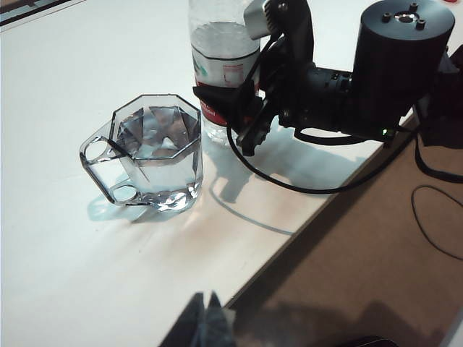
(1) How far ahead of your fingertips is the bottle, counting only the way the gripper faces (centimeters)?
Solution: 24.5
